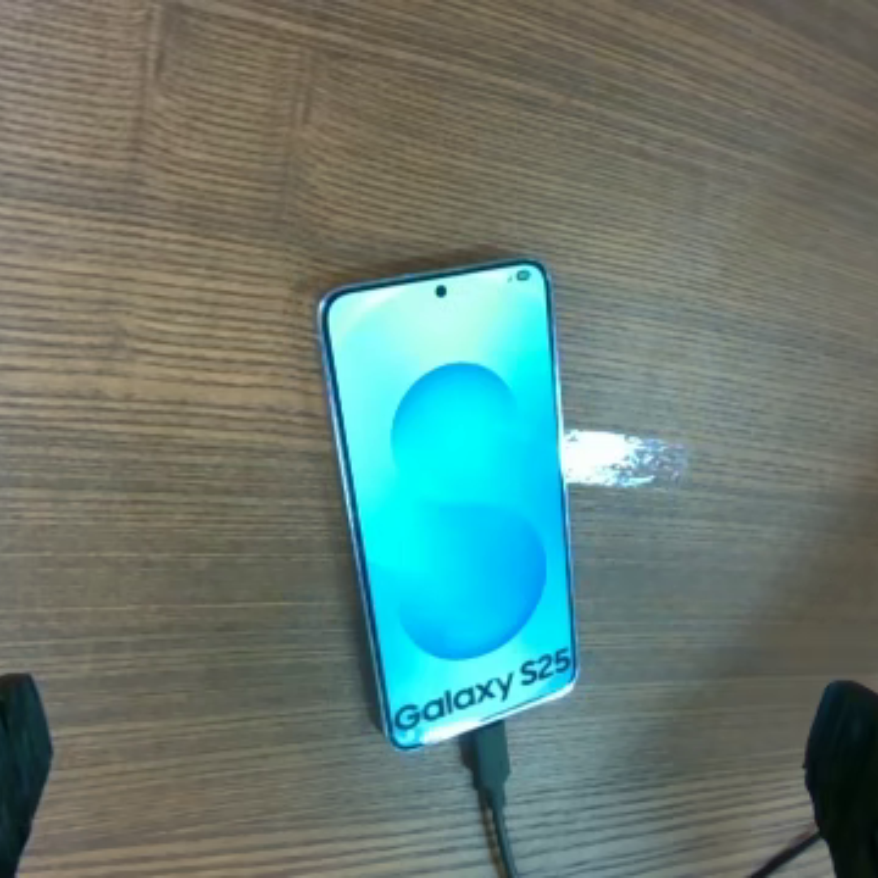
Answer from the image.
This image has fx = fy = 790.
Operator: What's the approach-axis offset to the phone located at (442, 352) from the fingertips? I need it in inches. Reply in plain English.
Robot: Depth-wise, along the approach, the phone located at (442, 352) lies in front of the fingers by 5.5 inches.
